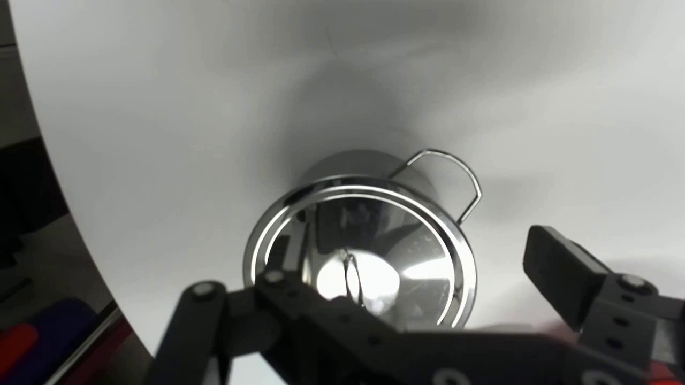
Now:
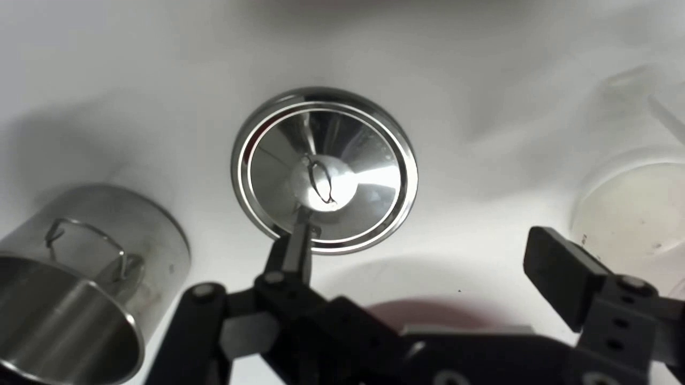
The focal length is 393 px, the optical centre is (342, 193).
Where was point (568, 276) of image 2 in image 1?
on the gripper
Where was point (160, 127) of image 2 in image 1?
[441, 93]
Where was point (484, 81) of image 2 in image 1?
out of view
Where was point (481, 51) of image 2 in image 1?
out of view
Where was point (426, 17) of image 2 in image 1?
out of view
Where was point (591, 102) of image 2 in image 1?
out of view
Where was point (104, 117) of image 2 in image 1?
[388, 77]
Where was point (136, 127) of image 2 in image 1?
[417, 90]
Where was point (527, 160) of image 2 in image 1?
out of view
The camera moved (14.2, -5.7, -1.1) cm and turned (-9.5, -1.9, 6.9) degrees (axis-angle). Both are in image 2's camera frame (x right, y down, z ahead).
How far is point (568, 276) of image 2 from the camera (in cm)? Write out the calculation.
Match in image 1: it moves with the camera, so can't triangulate
Depth by eye ≈ 13.3 cm
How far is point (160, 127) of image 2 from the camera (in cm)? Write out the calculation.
Match in image 1: (441, 93)
Lens distortion: small
Corrected for the turn = (441, 93) rotated by (9.5, 1.9, -6.9) degrees = (444, 6)
Shift in x = 444 - 160 = 284 px
Pixels from centre = 444 - 342 = 102 px
Depth = (focal length · move right - pixels from centre · move ahead) / shift = (393 · 14.2 - 102 · (-1.1)) / 284 = (5580.6 - (-112.2)) / 284 = 5692.8 / 284 = 20.0 cm
